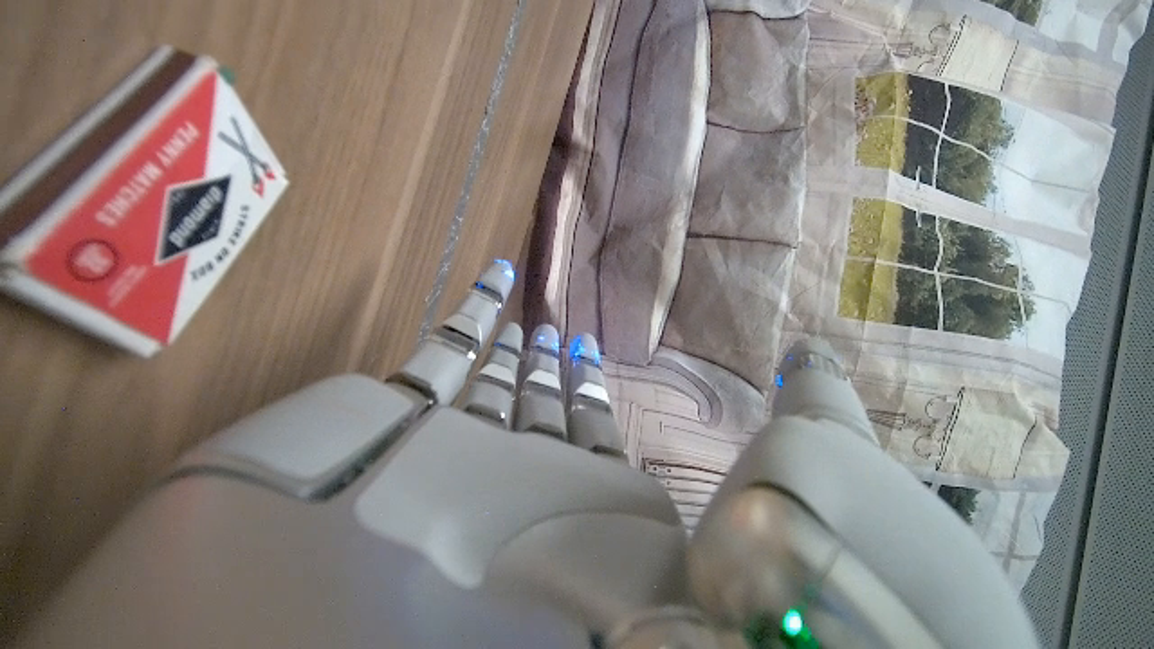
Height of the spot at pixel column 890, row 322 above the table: 48.8 cm
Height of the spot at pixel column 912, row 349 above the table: 52.2 cm
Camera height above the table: 10.6 cm
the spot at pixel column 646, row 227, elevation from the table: 16.0 cm
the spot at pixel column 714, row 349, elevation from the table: 29.9 cm
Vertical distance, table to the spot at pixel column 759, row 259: 31.6 cm
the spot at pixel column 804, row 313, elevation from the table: 39.0 cm
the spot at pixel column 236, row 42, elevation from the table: 0.0 cm
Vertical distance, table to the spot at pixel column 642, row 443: 21.9 cm
